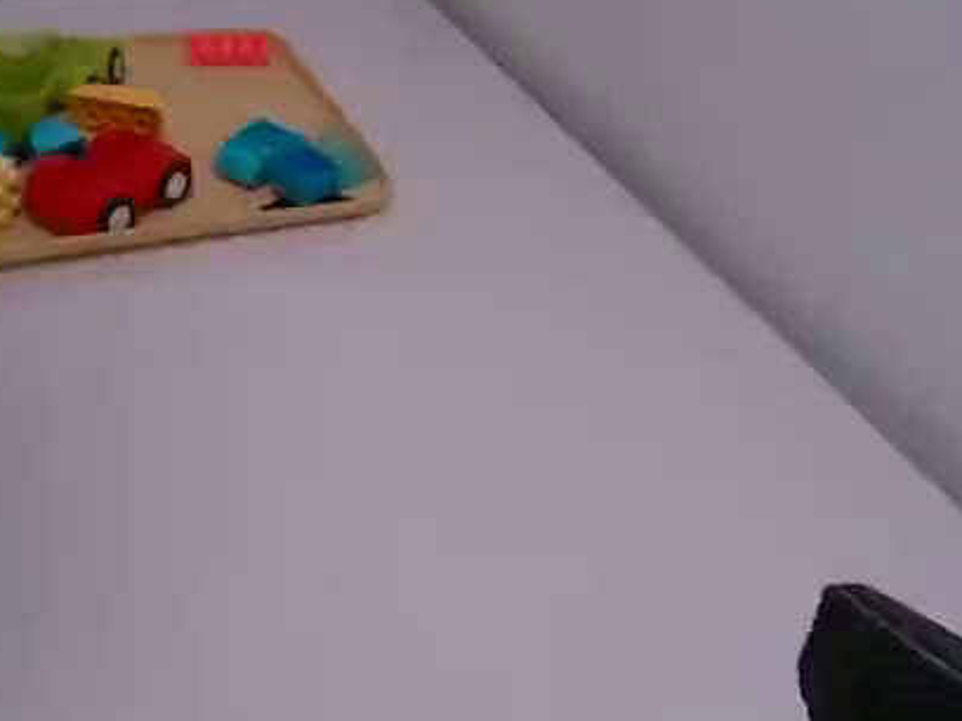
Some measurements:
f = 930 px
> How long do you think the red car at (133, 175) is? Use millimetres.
93 millimetres
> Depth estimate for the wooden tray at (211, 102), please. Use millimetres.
670 millimetres
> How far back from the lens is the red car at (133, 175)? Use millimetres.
534 millimetres
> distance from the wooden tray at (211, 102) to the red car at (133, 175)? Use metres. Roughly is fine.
0.16 metres
